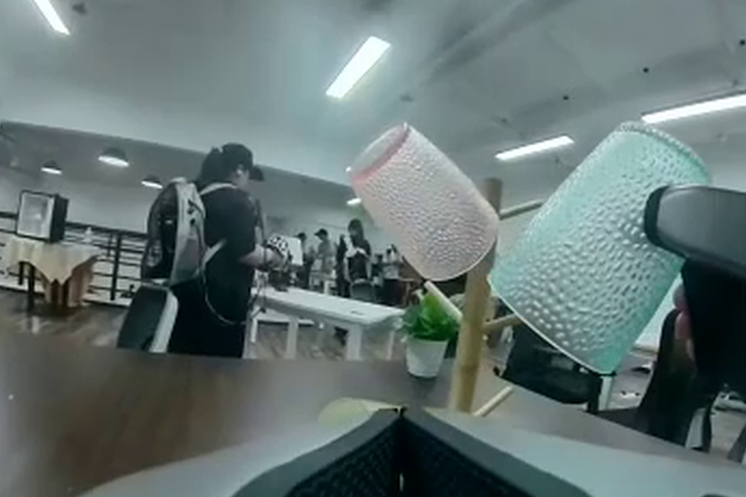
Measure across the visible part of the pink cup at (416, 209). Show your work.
Physical span ≈ 6.4 cm
Opposite edges: (387, 234), (461, 172)
Span in the image = √((461 − 387)² + (234 − 172)²) = 97 px
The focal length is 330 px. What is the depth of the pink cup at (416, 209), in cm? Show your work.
Distance from the camera = focal length × physical span / span in the image = 330 × 6.4 / 97 = 21.8 cm
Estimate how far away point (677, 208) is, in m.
0.09
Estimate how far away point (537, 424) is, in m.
0.56
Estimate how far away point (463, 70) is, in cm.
371.5
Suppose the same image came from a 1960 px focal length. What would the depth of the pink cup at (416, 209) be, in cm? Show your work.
Distance from the camera = focal length × physical span / span in the image = 1960 × 6.4 / 97 = 129.3 cm
